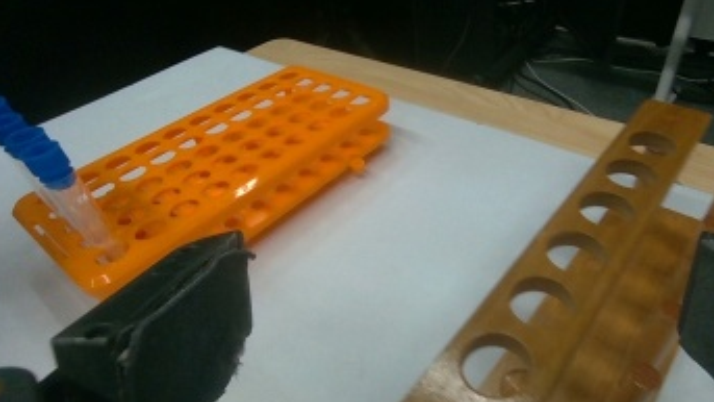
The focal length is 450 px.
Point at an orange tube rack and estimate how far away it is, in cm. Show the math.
Position in the image: (211, 178)
Opposite edges: (55, 257), (387, 96)
Size in the image = √((387 - 55)² + (257 - 96)²) = 369 px
Actual size ≈ 24.1 cm
Depth = focal length × actual size / size in the image = 450 × 24.1 / 369 = 29.4 cm
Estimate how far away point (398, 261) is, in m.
0.295
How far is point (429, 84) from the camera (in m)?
0.520
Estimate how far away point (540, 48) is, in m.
1.982
